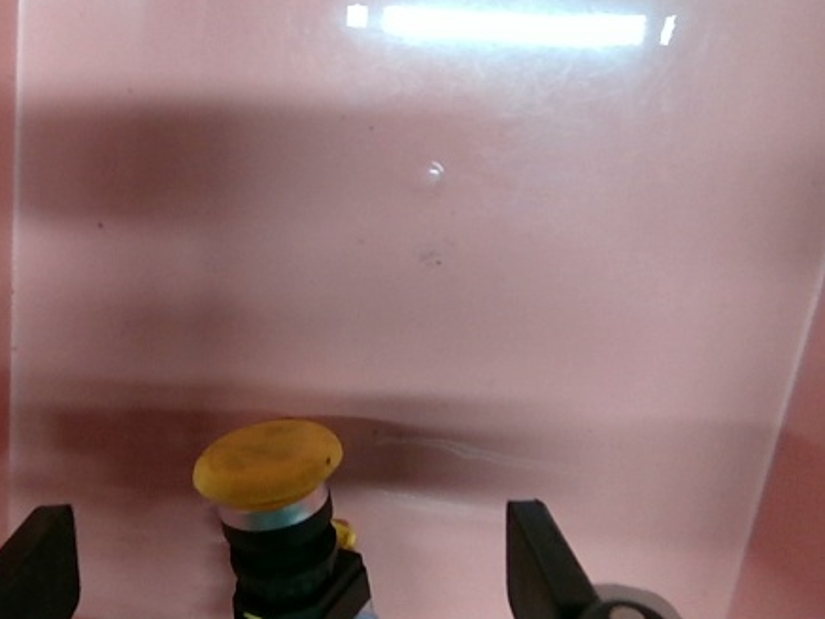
In the end effector's own frame, reaching the tiny orange-capped push-button at pixel column 267, row 465 takes a move of 0.7 cm to the left, 0.4 cm up and 1.9 cm forward.
